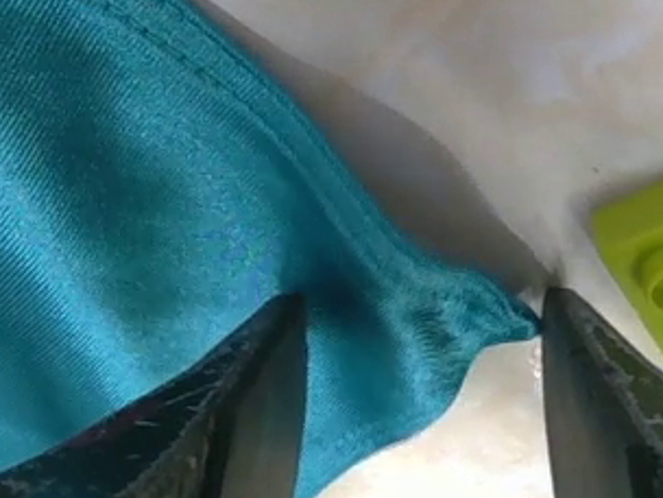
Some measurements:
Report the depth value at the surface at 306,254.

0.143 meters

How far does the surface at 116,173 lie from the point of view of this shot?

0.138 meters

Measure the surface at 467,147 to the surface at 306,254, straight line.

0.030 meters

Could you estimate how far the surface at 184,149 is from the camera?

0.133 meters

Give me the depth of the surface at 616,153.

0.128 meters

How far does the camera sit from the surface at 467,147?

0.129 meters

